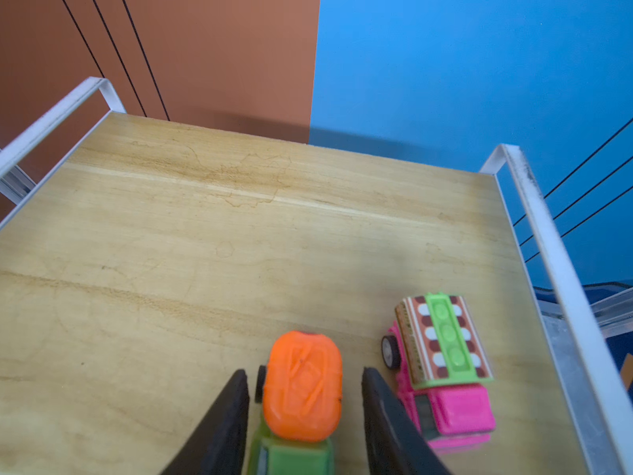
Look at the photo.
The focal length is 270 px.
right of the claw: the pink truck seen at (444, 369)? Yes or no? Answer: yes
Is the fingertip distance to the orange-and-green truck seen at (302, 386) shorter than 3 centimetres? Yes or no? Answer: yes
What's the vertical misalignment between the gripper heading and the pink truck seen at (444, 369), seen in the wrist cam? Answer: Moving 0.8 centimetres up aligns it.
